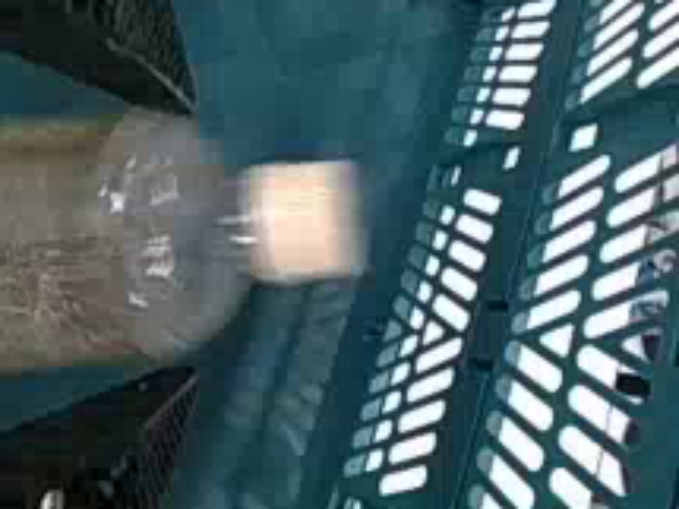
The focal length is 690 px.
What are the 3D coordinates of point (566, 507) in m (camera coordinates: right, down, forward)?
(0.070, 0.078, 0.203)

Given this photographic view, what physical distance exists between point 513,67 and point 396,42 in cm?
7.6

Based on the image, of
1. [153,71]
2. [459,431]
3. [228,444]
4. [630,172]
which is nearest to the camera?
[153,71]

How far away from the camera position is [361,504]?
0.318m

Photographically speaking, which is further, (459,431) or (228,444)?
(228,444)

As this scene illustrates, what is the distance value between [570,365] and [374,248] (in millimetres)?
160

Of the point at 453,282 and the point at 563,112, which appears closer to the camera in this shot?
the point at 563,112

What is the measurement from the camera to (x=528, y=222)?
0.274 meters

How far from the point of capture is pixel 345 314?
358mm

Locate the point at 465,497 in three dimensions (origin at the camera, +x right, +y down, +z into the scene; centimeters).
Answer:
(4.7, 8.9, 24.8)

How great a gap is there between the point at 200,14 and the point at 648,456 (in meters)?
0.269

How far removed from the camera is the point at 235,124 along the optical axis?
335 mm

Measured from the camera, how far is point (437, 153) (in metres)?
0.378

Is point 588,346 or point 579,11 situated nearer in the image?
point 588,346

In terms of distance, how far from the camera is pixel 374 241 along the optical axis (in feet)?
1.204

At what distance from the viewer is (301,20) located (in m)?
0.353

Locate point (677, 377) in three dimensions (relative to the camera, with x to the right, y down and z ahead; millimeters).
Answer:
(96, 35, 182)

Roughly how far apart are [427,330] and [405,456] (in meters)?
0.057

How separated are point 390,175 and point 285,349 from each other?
108mm

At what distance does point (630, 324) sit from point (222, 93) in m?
0.216

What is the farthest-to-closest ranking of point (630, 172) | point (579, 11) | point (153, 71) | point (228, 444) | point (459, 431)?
1. point (228, 444)
2. point (579, 11)
3. point (459, 431)
4. point (630, 172)
5. point (153, 71)

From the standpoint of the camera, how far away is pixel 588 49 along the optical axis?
10.98 inches

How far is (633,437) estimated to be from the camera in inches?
7.46
